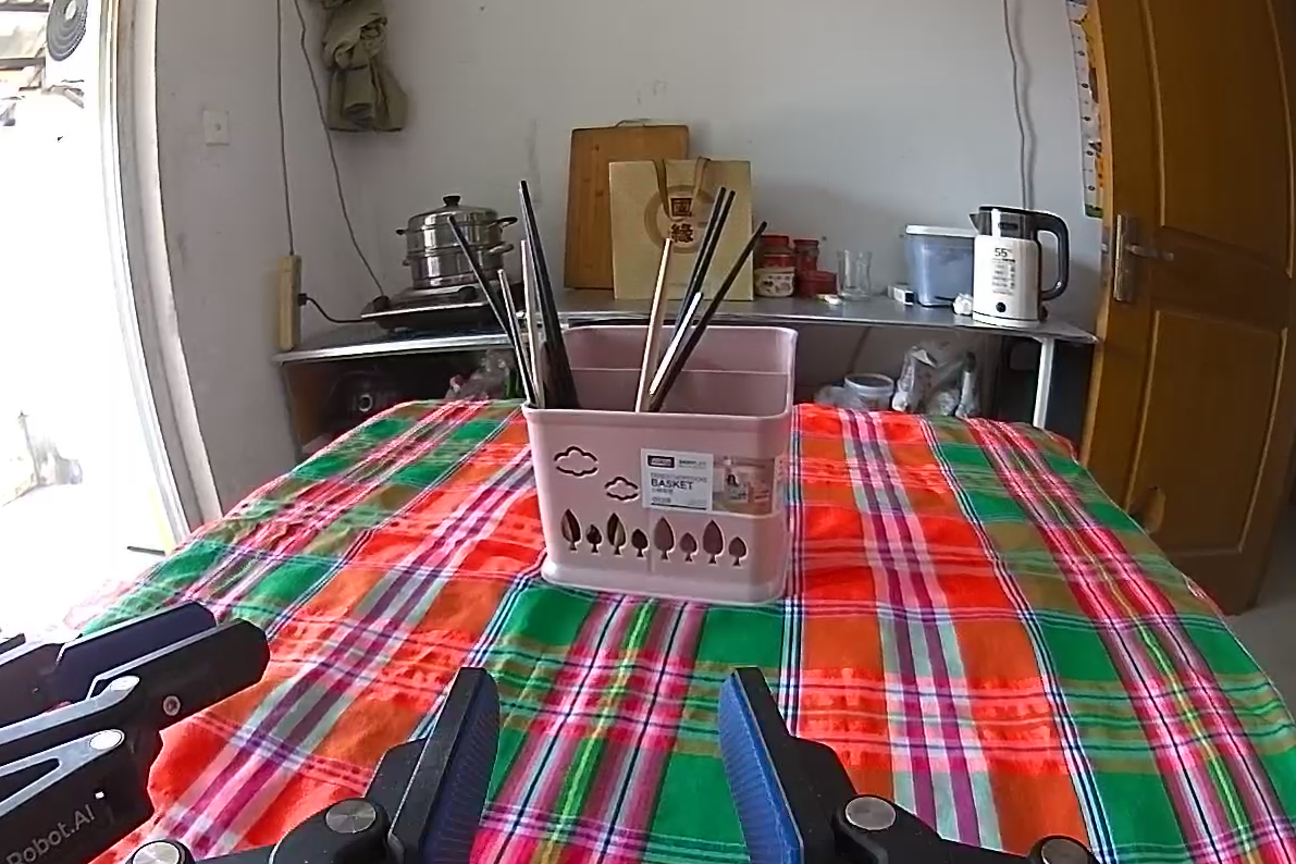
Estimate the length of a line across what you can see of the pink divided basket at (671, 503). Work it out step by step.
Physical size ≈ 14.2 cm
Edges: (533, 458), (787, 466)
Size in pixels = sqrt((787 - 533)^2 + (466 - 458)^2) = 254 px
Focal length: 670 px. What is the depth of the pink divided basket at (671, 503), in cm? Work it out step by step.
Depth = focal length * physical size / size in pixels = 670 * 14.2 / 254 = 37.5 cm
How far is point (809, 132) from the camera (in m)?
1.430
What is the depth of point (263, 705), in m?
0.308
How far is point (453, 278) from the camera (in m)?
1.481
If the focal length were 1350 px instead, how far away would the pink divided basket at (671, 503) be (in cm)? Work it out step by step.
Depth = focal length * physical size / size in pixels = 1350 * 14.2 / 254 = 75.5 cm
